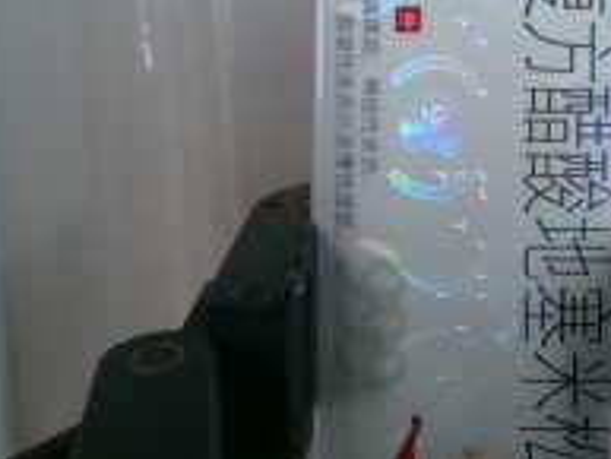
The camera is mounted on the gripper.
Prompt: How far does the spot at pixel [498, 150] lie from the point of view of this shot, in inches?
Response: 3.3 inches

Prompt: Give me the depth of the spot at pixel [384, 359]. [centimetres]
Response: 8.6 centimetres

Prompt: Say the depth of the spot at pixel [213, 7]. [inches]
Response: 8.1 inches

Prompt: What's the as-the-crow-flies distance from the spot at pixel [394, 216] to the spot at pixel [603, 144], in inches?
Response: 1.1 inches

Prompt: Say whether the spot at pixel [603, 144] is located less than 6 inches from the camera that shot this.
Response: yes

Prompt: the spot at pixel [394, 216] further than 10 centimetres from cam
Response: no

